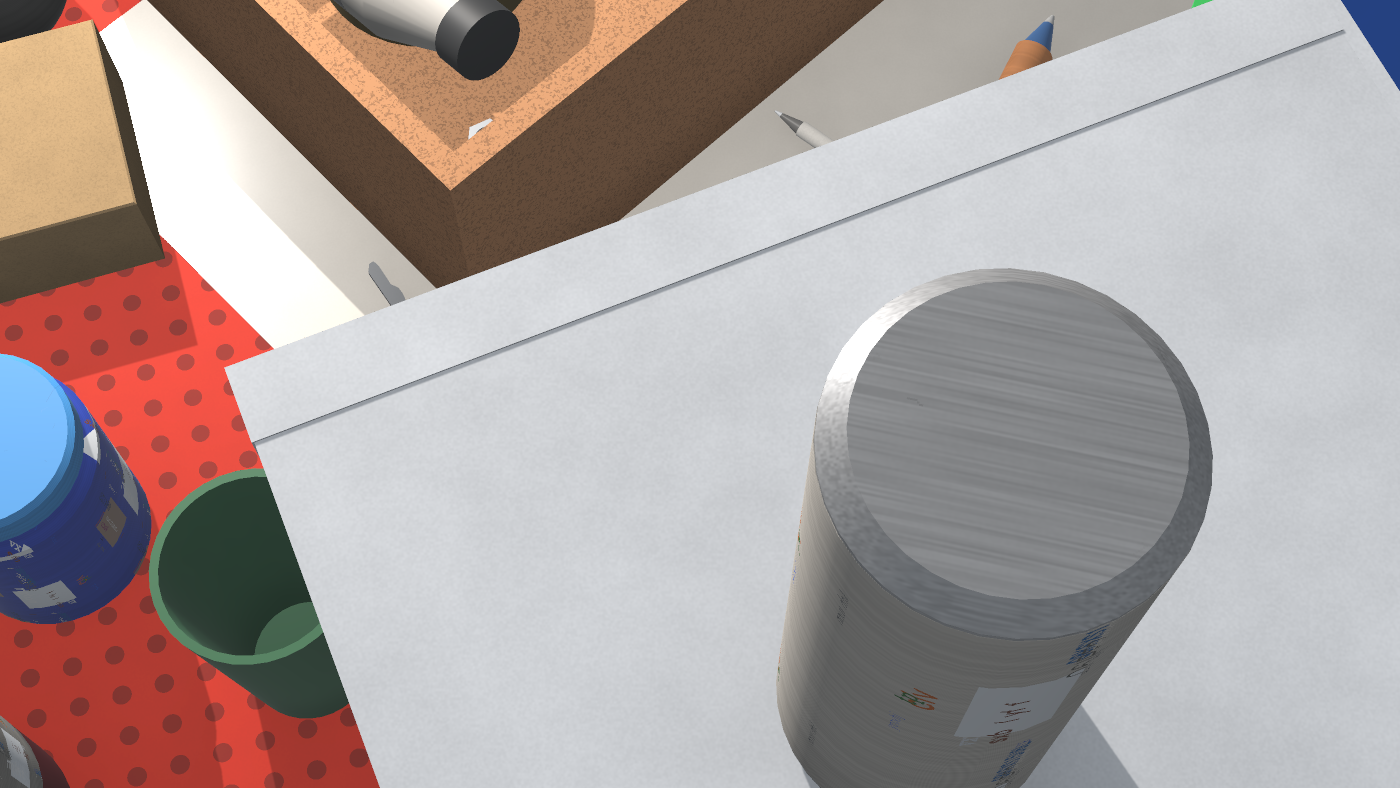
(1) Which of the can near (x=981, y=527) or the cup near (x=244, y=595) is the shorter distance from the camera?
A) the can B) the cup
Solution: A
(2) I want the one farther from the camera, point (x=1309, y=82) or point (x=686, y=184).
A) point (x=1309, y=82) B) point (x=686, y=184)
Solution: B
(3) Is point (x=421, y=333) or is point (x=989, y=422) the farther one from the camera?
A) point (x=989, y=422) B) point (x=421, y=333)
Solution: B
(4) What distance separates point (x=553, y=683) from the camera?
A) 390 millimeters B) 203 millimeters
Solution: A
